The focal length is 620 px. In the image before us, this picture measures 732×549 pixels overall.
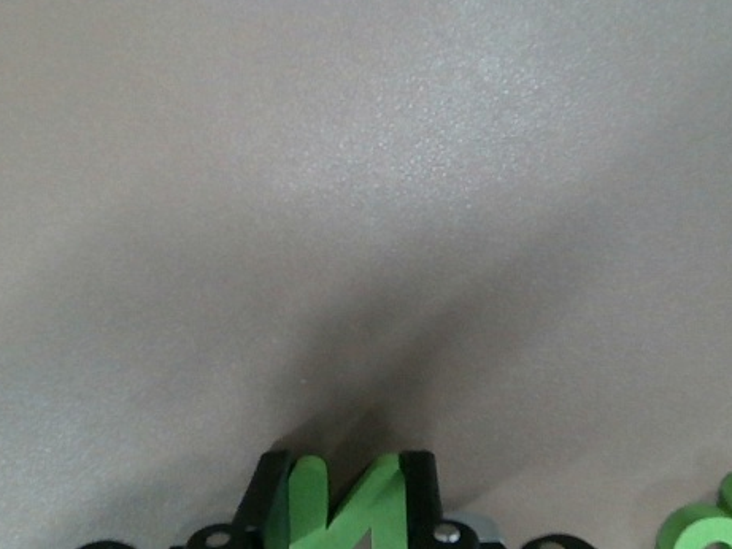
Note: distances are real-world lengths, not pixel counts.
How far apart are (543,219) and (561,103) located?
0.094ft

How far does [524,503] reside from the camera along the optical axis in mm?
157

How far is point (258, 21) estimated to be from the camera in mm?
148

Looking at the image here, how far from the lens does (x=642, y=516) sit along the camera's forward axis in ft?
0.512

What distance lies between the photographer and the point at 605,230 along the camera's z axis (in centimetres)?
15.0

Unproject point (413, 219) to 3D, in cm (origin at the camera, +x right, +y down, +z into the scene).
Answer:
(1.2, -1.4, 15.1)

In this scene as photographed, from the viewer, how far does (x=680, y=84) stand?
0.481 ft

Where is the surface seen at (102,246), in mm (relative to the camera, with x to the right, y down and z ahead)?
(-65, -7, 154)

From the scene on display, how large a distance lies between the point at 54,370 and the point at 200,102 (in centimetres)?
7.7

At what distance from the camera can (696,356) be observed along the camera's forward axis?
15.2 centimetres

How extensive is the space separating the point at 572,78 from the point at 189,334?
114 mm

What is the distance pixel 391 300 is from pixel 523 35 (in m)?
0.072

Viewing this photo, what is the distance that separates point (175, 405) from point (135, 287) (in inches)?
1.23

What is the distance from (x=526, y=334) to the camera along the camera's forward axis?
15.3 cm

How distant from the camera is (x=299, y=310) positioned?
15.4 centimetres

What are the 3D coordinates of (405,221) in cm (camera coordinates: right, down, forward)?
(1.0, -1.3, 15.1)

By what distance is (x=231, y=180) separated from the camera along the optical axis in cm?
15.2
